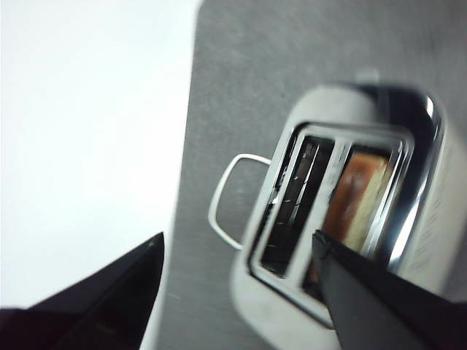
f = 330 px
What is the separation between the fingertips and the toaster located at (423,219)?
A) 190.7 centimeters B) 19.5 centimeters C) 89.2 centimeters D) 41.7 centimeters
B
How far are the gripper fingertips from the bread located at (357,197)?
A) 11.3 centimeters B) 18.1 centimeters
B
